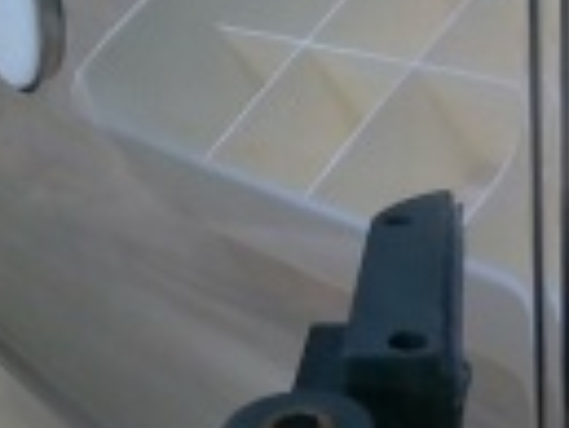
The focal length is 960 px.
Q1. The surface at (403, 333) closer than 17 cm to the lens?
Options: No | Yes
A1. Yes

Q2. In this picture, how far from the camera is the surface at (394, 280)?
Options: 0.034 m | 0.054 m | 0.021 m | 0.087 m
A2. 0.087 m

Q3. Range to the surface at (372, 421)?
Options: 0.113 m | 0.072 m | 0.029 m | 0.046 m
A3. 0.072 m

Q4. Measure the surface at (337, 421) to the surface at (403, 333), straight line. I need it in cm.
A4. 1.0 cm.

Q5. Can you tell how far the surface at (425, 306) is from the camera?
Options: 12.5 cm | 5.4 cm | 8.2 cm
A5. 8.2 cm

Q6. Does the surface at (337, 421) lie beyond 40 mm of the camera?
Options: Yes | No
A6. Yes

